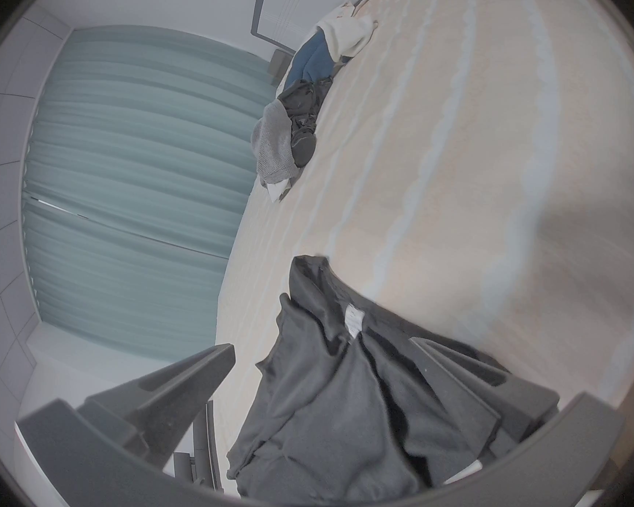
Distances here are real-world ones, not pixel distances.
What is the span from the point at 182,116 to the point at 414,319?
69.35 inches

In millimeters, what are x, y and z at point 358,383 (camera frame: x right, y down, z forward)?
(29, 89, 113)

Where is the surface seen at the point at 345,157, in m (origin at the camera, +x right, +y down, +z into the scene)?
(0.036, -0.121, 0.224)

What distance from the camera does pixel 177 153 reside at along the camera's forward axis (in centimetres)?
113.3

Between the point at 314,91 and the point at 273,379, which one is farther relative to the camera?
the point at 314,91

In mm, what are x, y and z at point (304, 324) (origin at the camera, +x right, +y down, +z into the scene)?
(-13, 71, 183)

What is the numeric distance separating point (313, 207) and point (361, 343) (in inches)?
7.69

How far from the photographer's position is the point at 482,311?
71 millimetres

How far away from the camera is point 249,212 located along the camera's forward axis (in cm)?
95.0

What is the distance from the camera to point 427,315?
0.10 metres

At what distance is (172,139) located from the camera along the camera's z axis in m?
1.07

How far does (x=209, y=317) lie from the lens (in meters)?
1.77

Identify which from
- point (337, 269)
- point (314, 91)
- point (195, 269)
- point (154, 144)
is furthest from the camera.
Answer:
point (195, 269)

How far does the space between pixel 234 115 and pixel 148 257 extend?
139.0 centimetres

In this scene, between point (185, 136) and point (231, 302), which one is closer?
point (231, 302)

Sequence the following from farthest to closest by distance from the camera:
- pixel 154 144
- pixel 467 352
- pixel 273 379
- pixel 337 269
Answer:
pixel 154 144, pixel 273 379, pixel 337 269, pixel 467 352

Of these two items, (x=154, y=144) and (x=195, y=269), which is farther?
(x=195, y=269)

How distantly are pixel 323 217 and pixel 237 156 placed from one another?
4.756 ft

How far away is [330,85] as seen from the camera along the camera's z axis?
36.7 cm

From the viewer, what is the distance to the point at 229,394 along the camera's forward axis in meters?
0.48

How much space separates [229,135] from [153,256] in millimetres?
1212

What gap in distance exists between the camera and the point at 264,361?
0.786 feet

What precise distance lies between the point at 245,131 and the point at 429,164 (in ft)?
5.22
